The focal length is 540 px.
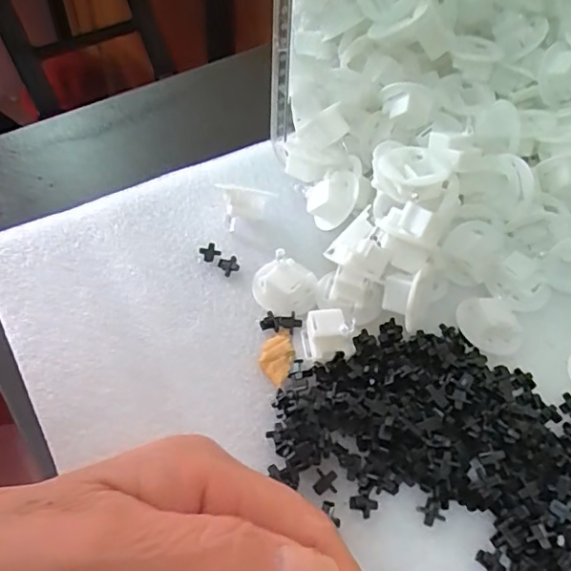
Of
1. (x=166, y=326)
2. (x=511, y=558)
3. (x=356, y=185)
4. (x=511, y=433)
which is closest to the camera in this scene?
(x=511, y=558)

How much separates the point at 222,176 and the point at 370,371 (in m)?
0.146

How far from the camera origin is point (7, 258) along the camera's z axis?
26.8cm

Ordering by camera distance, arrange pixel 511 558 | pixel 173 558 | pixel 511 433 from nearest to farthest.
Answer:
pixel 173 558 < pixel 511 558 < pixel 511 433

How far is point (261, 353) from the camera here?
24.6 cm

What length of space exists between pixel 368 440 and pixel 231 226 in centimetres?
13.3

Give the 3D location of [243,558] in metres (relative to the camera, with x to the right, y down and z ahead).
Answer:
(-0.010, 0.065, 0.129)

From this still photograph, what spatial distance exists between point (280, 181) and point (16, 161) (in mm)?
157

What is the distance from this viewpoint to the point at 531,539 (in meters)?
0.197

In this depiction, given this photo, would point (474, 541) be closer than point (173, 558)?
No

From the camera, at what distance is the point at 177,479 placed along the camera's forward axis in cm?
14.5

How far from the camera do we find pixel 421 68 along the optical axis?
303 millimetres

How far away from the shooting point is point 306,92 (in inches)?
11.65

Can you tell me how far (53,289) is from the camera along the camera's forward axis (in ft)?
0.848

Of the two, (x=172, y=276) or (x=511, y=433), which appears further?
(x=172, y=276)

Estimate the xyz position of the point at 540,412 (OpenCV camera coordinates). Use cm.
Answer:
(11.1, 5.5, 23.5)

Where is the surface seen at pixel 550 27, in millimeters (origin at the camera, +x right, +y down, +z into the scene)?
(149, -146, 304)

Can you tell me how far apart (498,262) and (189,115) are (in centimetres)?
22.5

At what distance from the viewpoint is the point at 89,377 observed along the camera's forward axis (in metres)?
0.234

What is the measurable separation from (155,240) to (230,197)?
4.6 cm

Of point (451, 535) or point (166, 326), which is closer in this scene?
point (451, 535)

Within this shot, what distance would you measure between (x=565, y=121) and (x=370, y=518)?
0.730 feet

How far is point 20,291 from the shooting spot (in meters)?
0.257
